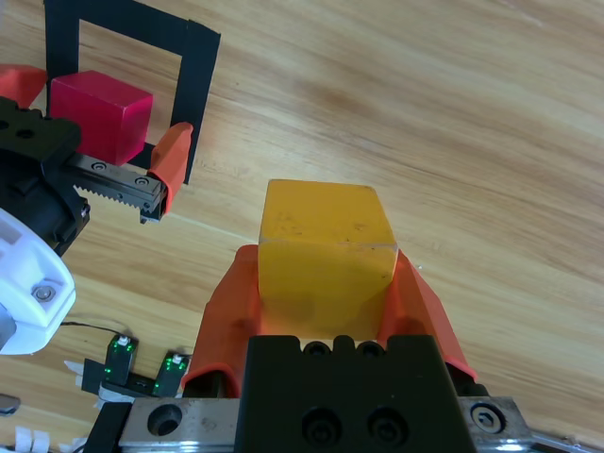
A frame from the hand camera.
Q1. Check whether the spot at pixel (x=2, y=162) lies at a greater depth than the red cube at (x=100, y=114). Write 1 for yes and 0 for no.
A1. 0

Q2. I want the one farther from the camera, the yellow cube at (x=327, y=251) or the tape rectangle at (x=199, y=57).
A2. The tape rectangle is deeper.

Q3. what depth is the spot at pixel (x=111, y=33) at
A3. Roughly 21.8 cm.

